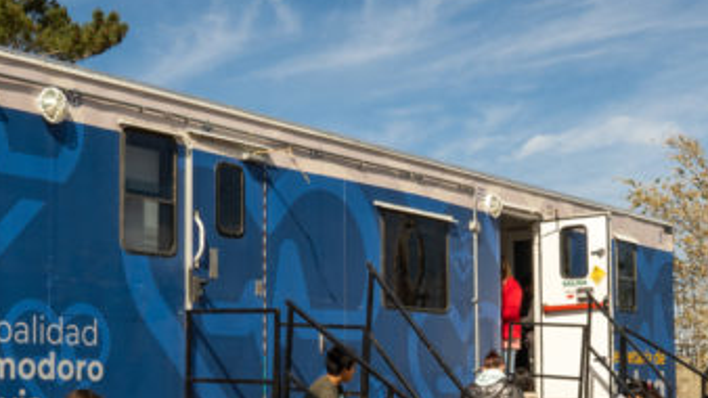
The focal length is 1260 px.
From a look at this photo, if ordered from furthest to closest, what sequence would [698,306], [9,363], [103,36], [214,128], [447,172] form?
[698,306] → [103,36] → [447,172] → [214,128] → [9,363]

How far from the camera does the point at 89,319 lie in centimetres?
856

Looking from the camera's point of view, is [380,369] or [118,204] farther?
[380,369]

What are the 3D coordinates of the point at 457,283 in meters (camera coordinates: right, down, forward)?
(0.98, 0.81, 11.92)

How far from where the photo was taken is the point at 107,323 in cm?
867

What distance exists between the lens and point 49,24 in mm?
20497

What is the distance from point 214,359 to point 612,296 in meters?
5.62

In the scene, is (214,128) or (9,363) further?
(214,128)

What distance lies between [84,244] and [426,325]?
387cm

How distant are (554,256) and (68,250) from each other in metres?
6.34

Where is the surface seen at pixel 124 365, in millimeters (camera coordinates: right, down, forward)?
(-1600, 1161, 8745)

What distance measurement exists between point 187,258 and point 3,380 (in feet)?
5.89

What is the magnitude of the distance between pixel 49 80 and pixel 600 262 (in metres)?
6.80

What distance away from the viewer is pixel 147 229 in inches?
359

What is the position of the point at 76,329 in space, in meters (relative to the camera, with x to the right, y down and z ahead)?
(-1.87, 0.88, 8.46)

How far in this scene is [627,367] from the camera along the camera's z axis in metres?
13.6

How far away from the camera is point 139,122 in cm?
916

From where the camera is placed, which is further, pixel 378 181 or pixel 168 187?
pixel 378 181

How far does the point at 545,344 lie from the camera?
13.5m

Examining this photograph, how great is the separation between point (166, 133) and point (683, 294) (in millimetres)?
21288

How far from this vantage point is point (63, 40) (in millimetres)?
20250

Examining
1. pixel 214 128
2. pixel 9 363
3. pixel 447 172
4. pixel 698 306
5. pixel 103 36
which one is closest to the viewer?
pixel 9 363

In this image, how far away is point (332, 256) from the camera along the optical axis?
34.6 ft
